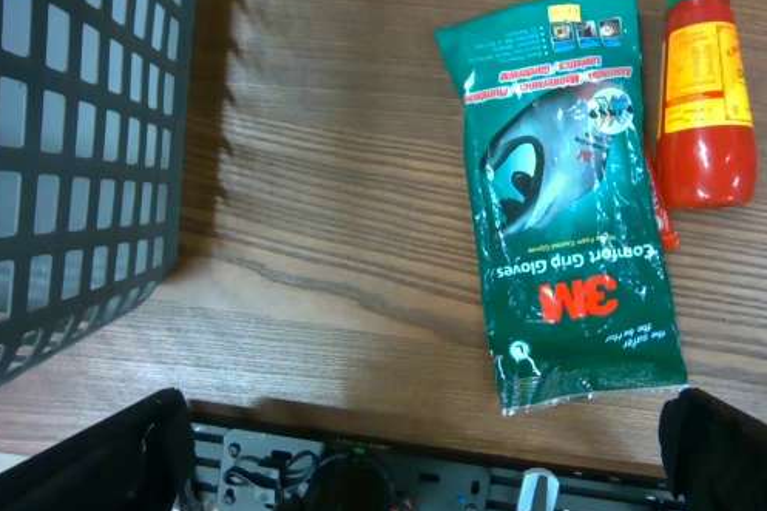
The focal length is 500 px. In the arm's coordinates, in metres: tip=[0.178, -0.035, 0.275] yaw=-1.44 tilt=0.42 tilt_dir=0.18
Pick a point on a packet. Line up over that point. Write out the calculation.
Packet: pixel (542, 59)
Spot straight below the gripper: (441, 267)
Offset right in the picture ≈ 0.067 m
Offset up in the picture ≈ 0.147 m
Picture right, in the arm's axes = (cos(yaw), sin(yaw)) = (cos(-1.44), sin(-1.44)) = (0.130, -0.991)
Picture up, in the arm's axes = (-sin(yaw), cos(yaw)) = (0.991, 0.130)
Move = offset right * picture right + offset up * picture up = 0.067 * (0.130, -0.991) + 0.147 * (0.991, 0.130) = (0.154, -0.047) m
Goal = tip + move = (0.178, -0.035) + (0.154, -0.047) = (0.332, -0.082) m
Length of the move = sqrt(0.154^2 + (-0.047)^2) = 0.161 m
Lined up already (within 0.02 m)? 0.161 >= 0.02, so no
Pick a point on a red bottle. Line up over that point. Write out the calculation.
Red bottle: pixel (706, 139)
Spot straight below the gripper: (441, 267)
Offset right in the picture ≈ 0.170 m
Offset up in the picture ≈ 0.092 m
Picture right, in the arm's axes = (cos(yaw), sin(yaw)) = (cos(-1.44), sin(-1.44)) = (0.130, -0.991)
Picture up, in the arm's axes = (-sin(yaw), cos(yaw)) = (0.991, 0.130)
Move = offset right * picture right + offset up * picture up = 0.170 * (0.130, -0.991) + 0.092 * (0.991, 0.130) = (0.113, -0.157) m
Goal = tip + move = (0.178, -0.035) + (0.113, -0.157) = (0.291, -0.192) m
Length of the move = sqrt(0.113^2 + (-0.157)^2) = 0.193 m
Lined up already (within 0.02 m)? 0.193 >= 0.02, so no
